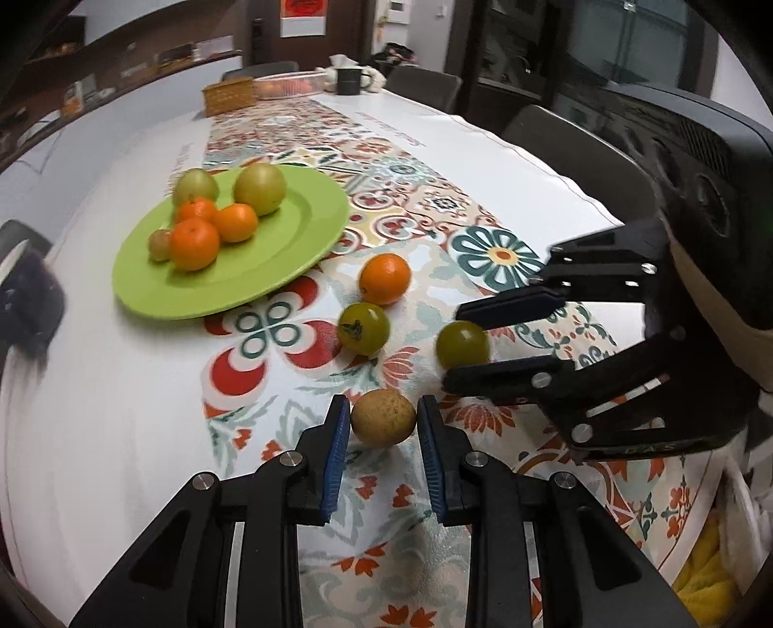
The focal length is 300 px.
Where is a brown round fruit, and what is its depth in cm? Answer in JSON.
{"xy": [383, 418], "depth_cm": 11.5}
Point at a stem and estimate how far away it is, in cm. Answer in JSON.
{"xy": [363, 327], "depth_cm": 15.4}
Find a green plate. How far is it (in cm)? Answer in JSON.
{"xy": [289, 251], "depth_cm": 20.2}
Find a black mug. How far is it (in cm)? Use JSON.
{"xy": [350, 80], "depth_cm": 67.4}
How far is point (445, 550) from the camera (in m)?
0.109
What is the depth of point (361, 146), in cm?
38.0
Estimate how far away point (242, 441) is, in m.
0.133
